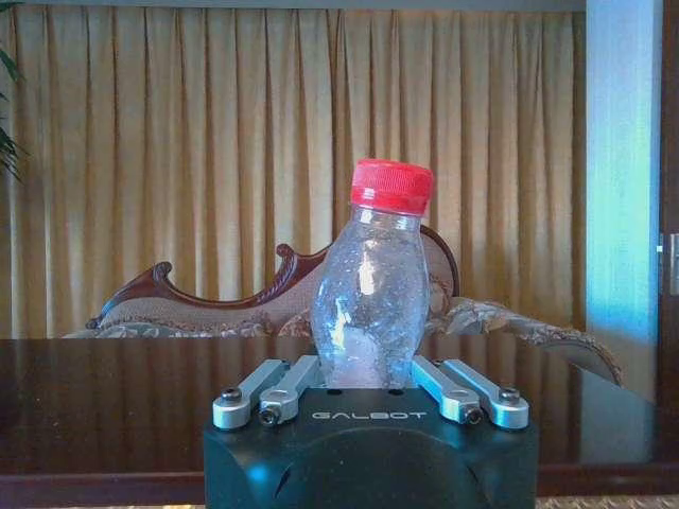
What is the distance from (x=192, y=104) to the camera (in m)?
2.431

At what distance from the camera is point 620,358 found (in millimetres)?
1849

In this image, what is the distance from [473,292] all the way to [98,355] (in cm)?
226.6

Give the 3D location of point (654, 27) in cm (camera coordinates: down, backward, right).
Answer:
(-92.2, -165.2, 127.7)

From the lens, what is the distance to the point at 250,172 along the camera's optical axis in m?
2.450

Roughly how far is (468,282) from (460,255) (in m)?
0.175

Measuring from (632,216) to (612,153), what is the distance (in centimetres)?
34.2

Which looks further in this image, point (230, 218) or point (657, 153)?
point (230, 218)

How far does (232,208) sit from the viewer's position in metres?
2.443

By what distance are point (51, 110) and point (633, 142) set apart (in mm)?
3028

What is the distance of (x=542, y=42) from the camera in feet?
8.334

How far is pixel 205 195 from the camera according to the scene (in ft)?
8.022

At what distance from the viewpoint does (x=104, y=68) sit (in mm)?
2407

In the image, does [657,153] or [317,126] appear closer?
[657,153]

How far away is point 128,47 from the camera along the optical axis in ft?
7.908

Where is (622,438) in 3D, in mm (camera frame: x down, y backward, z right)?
(162, -366, 256)
